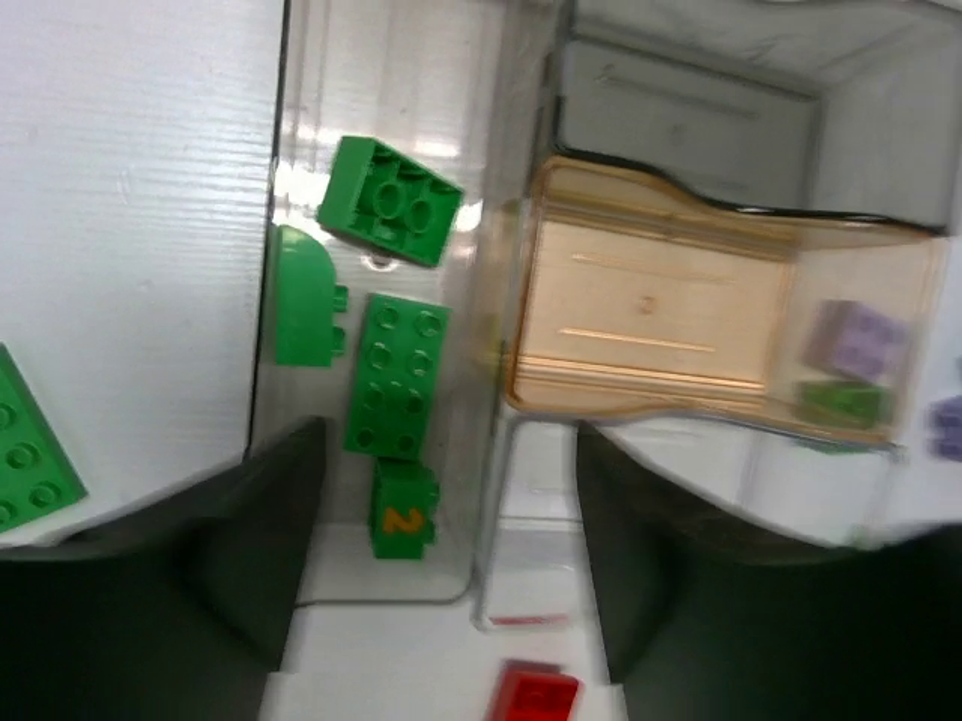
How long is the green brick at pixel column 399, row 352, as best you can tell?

2.4 in

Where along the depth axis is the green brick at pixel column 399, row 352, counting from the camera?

9.1 in

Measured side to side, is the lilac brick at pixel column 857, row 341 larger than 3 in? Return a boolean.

false

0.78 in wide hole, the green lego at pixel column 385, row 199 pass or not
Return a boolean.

false

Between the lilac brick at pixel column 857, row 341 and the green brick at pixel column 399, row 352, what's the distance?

7.5 in

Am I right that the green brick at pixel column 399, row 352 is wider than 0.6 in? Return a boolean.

true

